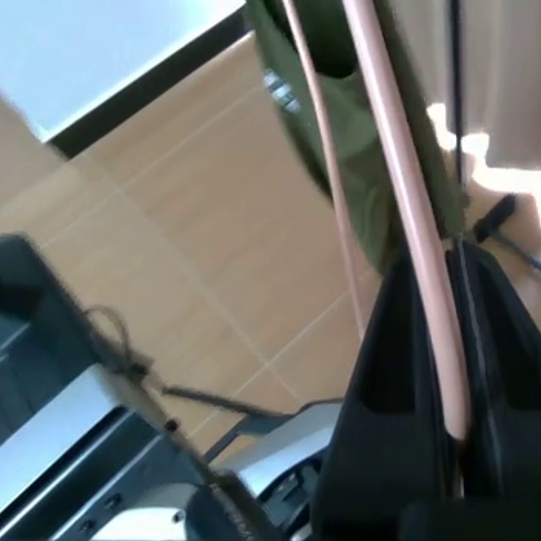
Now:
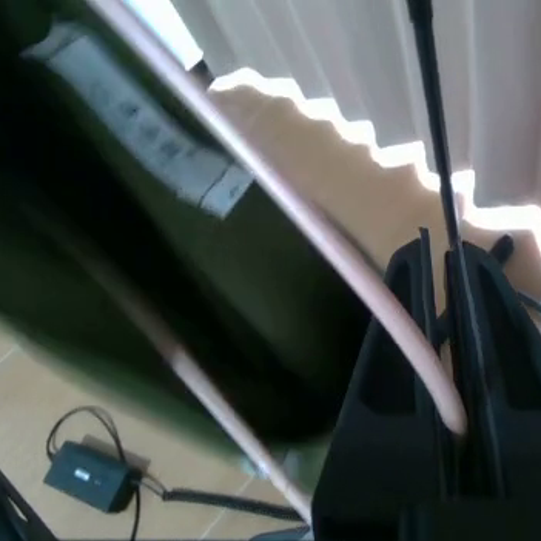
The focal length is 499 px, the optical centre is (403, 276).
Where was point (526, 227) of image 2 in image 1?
[528, 191]
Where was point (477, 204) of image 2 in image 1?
[488, 163]
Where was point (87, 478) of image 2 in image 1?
hidden
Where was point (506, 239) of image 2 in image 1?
[509, 198]
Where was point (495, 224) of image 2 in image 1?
[500, 185]
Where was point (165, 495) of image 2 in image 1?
[164, 390]
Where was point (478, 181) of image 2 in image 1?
[491, 143]
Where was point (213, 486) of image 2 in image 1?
[210, 390]
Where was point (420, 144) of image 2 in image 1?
[441, 105]
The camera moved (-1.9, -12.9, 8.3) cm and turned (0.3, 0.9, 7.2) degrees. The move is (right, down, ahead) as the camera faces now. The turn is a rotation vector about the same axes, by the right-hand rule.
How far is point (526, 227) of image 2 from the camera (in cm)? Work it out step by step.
In image 1: (528, 191)
Lens distortion: small
Corrected for the turn = (528, 191) rotated by (-0.3, -0.9, -7.2) degrees = (508, 180)
Shift in y = 180 - 227 = -47 px
Pixels from centre = 180 - 276 = -96 px
Depth = (focal length * move down - pixels from centre * move ahead) / shift = (499 * (-12.9) - (-96) * 8.3) / (-47) = (-6437.1 - (-796.8)) / (-47) = -5640.3 / (-47) = 120.0 cm
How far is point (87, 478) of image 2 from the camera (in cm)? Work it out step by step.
In image 1: hidden, so can't triangulate
Estimated depth: about 111.9 cm
